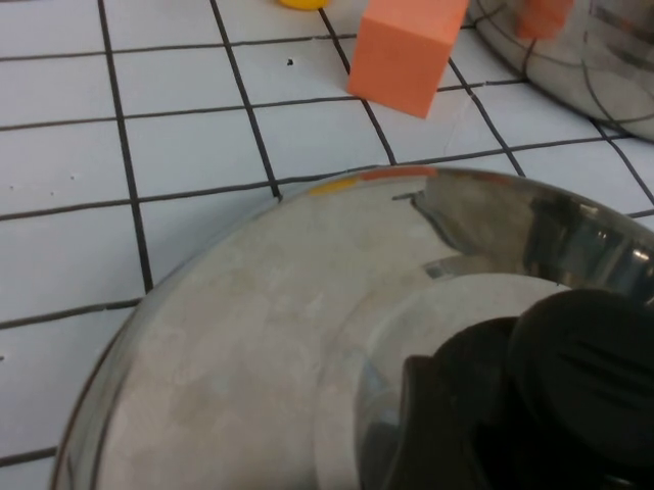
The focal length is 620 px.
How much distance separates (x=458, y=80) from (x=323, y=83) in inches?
2.70

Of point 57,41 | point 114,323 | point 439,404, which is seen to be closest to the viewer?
point 439,404

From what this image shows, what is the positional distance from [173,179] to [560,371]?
175 mm

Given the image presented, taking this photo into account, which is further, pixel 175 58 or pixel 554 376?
pixel 175 58

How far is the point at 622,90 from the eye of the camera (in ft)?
0.917

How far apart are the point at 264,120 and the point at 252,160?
25mm

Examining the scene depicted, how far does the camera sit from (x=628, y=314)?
10.7cm

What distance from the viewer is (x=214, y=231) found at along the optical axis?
0.741 feet

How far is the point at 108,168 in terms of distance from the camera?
0.779 feet

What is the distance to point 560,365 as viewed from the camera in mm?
101

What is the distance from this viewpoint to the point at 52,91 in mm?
260

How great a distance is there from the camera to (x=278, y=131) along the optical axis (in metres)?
0.264

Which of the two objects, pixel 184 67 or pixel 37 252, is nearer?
pixel 37 252

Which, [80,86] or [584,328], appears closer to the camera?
[584,328]

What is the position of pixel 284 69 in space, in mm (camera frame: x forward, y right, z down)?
(291, -18, -87)

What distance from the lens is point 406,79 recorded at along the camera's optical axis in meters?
0.273

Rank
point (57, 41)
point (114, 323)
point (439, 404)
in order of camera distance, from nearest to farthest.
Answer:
1. point (439, 404)
2. point (114, 323)
3. point (57, 41)

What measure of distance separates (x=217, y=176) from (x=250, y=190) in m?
0.015

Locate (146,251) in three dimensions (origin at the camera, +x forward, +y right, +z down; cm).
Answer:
(21.6, -6.1, -0.1)

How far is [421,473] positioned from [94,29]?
0.911 ft

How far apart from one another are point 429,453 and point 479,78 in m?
0.263

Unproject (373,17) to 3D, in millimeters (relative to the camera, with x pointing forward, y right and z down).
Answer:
(260, 21, -99)

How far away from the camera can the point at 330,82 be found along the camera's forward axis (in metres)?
0.291
